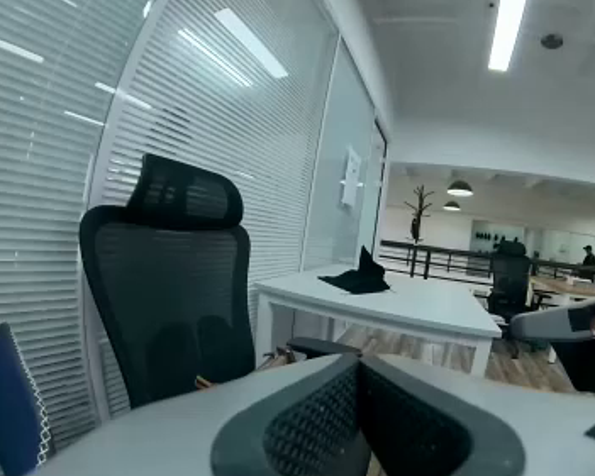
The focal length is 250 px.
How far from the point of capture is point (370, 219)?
3040mm

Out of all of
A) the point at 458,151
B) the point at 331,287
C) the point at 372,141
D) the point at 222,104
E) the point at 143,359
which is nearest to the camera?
the point at 143,359

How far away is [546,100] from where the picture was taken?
220.2cm

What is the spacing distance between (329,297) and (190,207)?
0.626m

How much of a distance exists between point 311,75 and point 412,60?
94.99 inches

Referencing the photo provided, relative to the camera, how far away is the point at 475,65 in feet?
7.835

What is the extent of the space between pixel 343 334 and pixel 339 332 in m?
0.268

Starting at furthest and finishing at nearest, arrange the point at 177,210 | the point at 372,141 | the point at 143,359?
1. the point at 372,141
2. the point at 177,210
3. the point at 143,359

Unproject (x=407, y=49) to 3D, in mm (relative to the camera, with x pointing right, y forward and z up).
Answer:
(1284, 2580, 2419)

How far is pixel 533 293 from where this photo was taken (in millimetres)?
2047

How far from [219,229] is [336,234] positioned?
4.159ft

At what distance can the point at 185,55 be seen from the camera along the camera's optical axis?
69.2 cm

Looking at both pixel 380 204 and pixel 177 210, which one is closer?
pixel 177 210

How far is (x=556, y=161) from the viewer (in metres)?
2.291

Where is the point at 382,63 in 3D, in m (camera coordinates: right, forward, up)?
(0.840, 2.339, 1.918)

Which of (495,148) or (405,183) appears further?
(405,183)

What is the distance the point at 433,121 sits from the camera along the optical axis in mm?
3062

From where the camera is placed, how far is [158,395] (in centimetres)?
54.3

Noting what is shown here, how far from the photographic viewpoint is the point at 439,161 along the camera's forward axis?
3.077 metres

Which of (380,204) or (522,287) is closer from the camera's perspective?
(522,287)

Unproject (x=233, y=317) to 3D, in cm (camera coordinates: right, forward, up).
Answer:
(-20.9, 81.4, -25.1)

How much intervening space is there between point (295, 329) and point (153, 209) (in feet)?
3.965

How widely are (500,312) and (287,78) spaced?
284.2 cm
